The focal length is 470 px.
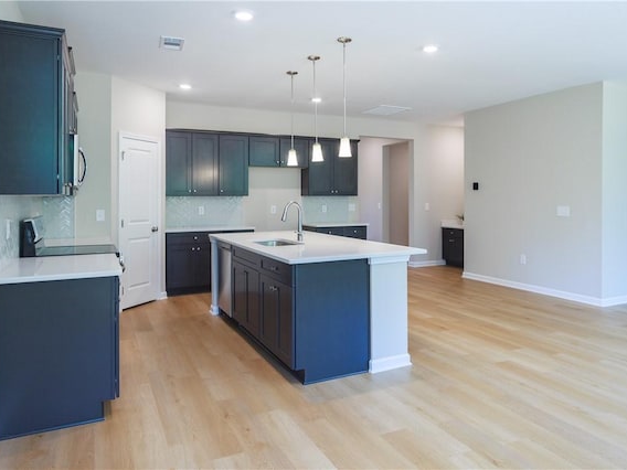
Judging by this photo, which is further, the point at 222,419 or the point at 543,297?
the point at 543,297

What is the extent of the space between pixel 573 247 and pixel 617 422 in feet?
11.8

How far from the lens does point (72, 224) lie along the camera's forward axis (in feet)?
16.8

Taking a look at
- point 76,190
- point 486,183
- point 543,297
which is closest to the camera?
point 76,190

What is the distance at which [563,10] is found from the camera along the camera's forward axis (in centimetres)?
341

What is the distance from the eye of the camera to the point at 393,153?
9913 mm

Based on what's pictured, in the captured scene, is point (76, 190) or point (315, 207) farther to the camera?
point (315, 207)

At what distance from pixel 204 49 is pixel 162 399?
120 inches

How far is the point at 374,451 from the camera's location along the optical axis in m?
2.33

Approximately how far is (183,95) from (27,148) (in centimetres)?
384

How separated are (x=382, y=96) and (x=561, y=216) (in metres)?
2.77

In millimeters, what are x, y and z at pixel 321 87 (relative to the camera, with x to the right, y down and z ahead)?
(103, -1807, 5804)

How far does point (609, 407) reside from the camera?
2.79 metres

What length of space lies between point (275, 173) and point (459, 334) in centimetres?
412

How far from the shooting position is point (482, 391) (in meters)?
3.07

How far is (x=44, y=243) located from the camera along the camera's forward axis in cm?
458

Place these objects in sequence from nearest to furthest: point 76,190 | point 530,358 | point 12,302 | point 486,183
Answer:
point 12,302
point 530,358
point 76,190
point 486,183

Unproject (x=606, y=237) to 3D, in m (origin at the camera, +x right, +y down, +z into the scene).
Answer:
(3.44, 0.03, 5.47)

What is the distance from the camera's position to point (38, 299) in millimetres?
2562

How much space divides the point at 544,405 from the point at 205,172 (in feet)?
16.9

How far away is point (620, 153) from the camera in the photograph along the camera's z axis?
18.3ft

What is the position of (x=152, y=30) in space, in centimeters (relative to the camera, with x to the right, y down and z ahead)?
(-130, -166, 388)
